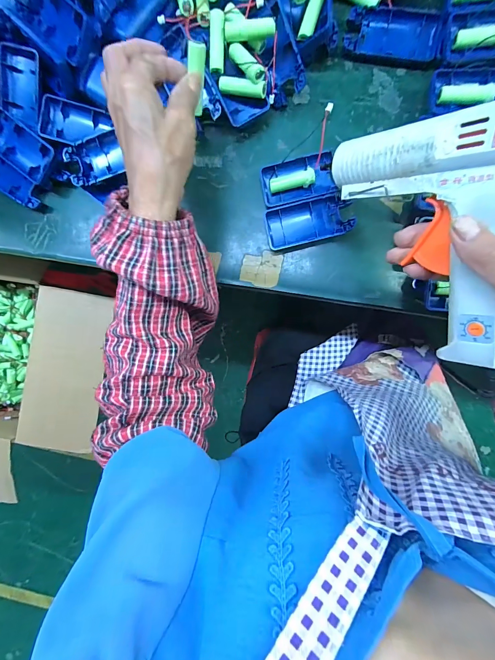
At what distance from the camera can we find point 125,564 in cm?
18.0

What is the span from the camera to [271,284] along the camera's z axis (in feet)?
1.097

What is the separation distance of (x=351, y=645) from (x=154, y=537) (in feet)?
0.398

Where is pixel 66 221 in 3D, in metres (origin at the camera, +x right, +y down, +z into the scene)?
(-0.214, -0.128, 0.355)

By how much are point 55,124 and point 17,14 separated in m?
0.091

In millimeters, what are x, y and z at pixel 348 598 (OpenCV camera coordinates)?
(52, 138, 154)

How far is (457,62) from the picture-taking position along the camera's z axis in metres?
0.294

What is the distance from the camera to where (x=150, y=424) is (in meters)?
0.251

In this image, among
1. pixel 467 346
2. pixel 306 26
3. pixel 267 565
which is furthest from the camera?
pixel 306 26

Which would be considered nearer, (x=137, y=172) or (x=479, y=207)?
(x=479, y=207)

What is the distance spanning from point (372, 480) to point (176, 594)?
0.455ft

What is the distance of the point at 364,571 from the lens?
16.4 centimetres

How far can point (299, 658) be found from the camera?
0.450 feet

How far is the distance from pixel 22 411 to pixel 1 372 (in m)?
0.156

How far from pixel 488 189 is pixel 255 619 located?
0.273m

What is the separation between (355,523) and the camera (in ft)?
0.594

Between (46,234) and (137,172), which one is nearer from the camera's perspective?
(137,172)

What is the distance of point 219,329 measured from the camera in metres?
1.062

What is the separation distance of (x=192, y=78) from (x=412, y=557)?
1.201 feet

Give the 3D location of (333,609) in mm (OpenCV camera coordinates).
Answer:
(43, 140, 151)

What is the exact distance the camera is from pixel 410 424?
34.5 cm

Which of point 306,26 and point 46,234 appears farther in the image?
point 46,234

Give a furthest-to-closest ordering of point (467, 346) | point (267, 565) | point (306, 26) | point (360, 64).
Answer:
point (360, 64) > point (306, 26) > point (467, 346) > point (267, 565)
